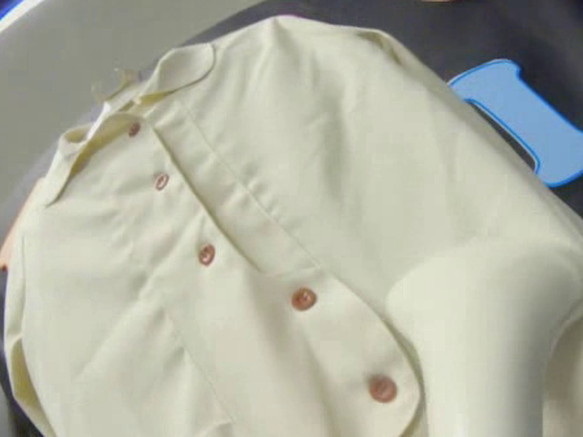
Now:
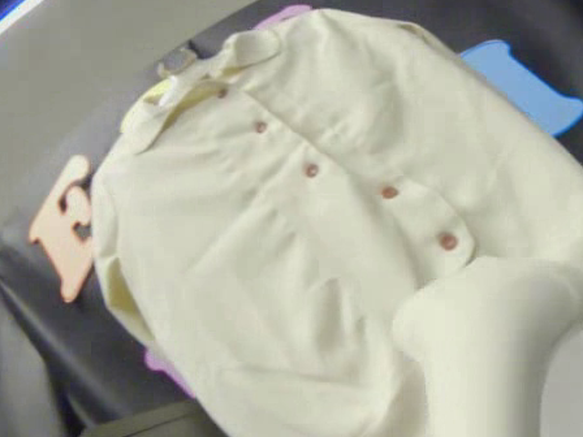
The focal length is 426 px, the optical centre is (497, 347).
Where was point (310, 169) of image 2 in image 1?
[204, 253]
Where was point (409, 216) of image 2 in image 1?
[326, 340]
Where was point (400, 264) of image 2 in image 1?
[309, 410]
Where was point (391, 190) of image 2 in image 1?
[305, 296]
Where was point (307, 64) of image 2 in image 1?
[235, 89]
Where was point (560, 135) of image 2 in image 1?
[569, 181]
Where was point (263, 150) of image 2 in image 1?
[158, 216]
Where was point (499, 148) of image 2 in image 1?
[470, 221]
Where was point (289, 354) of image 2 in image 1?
out of view
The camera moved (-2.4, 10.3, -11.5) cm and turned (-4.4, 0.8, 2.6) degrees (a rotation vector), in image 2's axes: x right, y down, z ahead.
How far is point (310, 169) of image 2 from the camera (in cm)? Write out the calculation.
In image 1: (204, 253)
Lens distortion: too large to triangulate
Depth by eye ≈ 32.4 cm
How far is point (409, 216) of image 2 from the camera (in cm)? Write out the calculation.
In image 1: (326, 340)
Lens distortion: too large to triangulate
Depth by eye ≈ 32.9 cm
